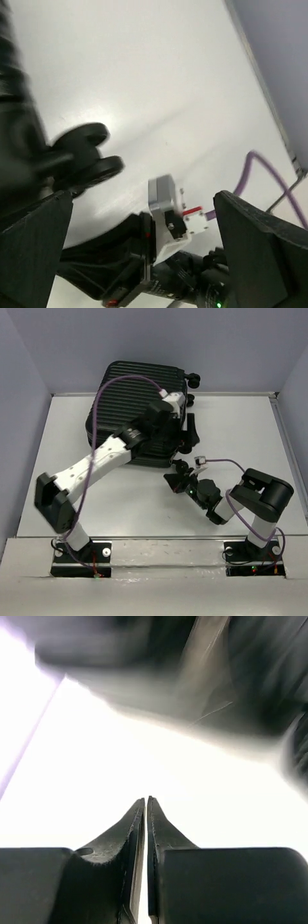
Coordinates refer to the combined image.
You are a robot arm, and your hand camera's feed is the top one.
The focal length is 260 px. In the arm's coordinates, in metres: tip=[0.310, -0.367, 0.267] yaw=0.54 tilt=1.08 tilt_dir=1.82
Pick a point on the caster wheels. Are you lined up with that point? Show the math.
Caster wheels: at (86, 145)
Spot straight below the gripper: (63, 196)
Gap right in the image ≈ -0.019 m (measured in the arm's xy plane; from this camera angle, the point appears right of the landing spot)
Gap up in the image ≈ 0.036 m
Image right, in the arm's axes = (cos(yaw), sin(yaw)) = (cos(0.54), sin(0.54)) = (0.858, 0.514)
Image up, in the arm's axes = (-sin(yaw), cos(yaw)) = (-0.514, 0.858)
Move = gap right × image right + gap up × image up = -0.019 × (0.858, 0.514) + 0.036 × (-0.514, 0.858) = (-0.035, 0.021) m
Target = tip + move = (0.310, -0.367) + (-0.035, 0.021) = (0.275, -0.346) m
Length of the move = √((-0.035)² + 0.021²) = 0.041 m
Lined up (within 0.02 m)? 0.041 ≥ 0.02, so no
